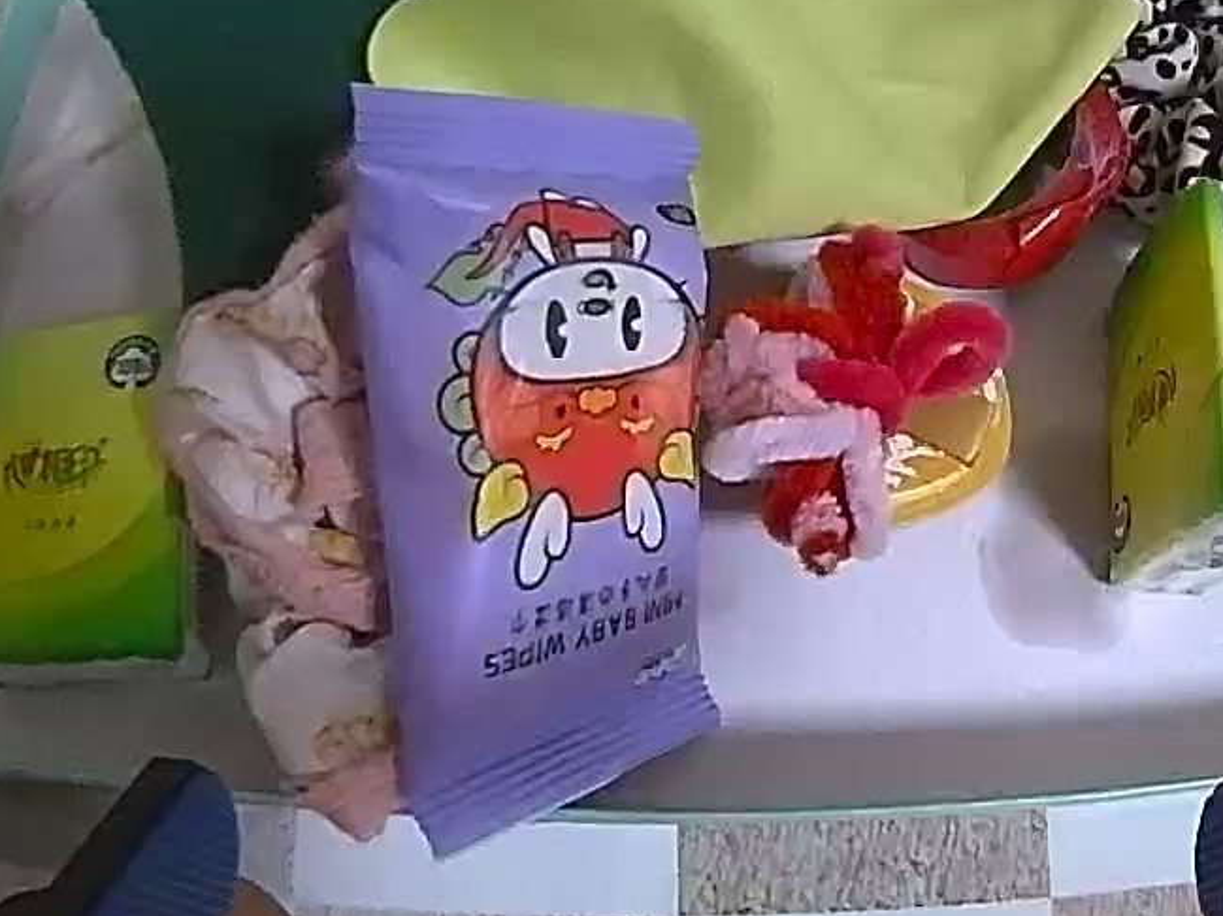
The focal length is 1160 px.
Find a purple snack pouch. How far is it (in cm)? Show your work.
Position in the image: (522, 245)
Opposite edges: (522, 103), (551, 807)
Apparent size = √((551 − 522)² + (807 − 103)²) = 705 px
Actual size ≈ 10.0 cm
Depth = focal length × actual size / apparent size = 1160 × 10.0 / 705 = 16.5 cm
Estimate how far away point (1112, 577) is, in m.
0.20
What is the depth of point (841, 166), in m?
0.19
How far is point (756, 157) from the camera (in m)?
0.18
